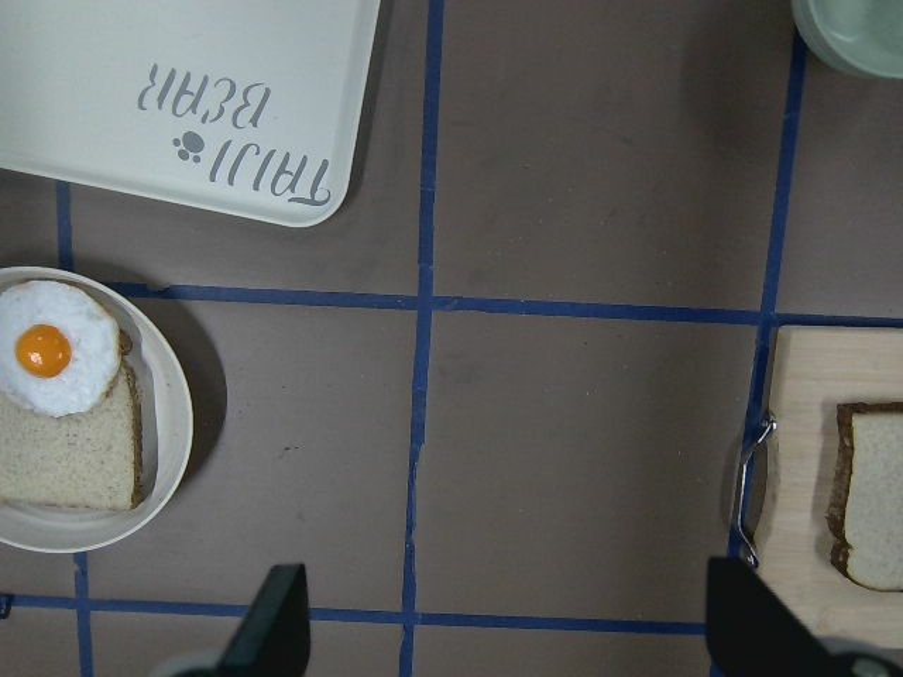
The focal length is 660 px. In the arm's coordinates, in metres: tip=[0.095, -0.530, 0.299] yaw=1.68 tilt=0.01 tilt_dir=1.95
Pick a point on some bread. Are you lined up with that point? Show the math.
Bread: pixel (867, 497)
Spot straight below the gripper: (470, 374)
Offset right in the image: about 0.268 m
Offset up in the image: about -0.088 m
Image right, in the arm's axes = (cos(yaw), sin(yaw)) = (cos(1.68), sin(1.68)) = (-0.109, 0.994)
Image up, in the arm's axes = (-sin(yaw), cos(yaw)) = (-0.994, -0.109)
Move = offset right * image right + offset up * image up = 0.268 * (-0.109, 0.994) + (-0.088) * (-0.994, -0.109) = (0.058, 0.276) m
New position = tip + move = (0.095, -0.530) + (0.058, 0.276) = (0.153, -0.254) m
Length of the move = sqrt(0.058^2 + 0.276^2) = 0.282 m
Lined up (within 0.02 m)? 0.282 >= 0.02, so no
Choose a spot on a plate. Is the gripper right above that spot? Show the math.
Plate: pixel (33, 528)
Spot straight below the gripper: (470, 374)
Offset right in the image: about -0.311 m
Offset up in the image: about -0.102 m
Image right, in the arm's axes = (cos(yaw), sin(yaw)) = (cos(1.68), sin(1.68)) = (-0.109, 0.994)
Image up, in the arm's axes = (-sin(yaw), cos(yaw)) = (-0.994, -0.109)
Move = offset right * image right + offset up * image up = -0.311 * (-0.109, 0.994) + (-0.102) * (-0.994, -0.109) = (0.135, -0.298) m
New position = tip + move = (0.095, -0.530) + (0.135, -0.298) = (0.230, -0.828) m
Length of the move = sqrt(0.135^2 + (-0.298)^2) = 0.327 m
Lined up (within 0.02 m)? 0.327 >= 0.02, so no
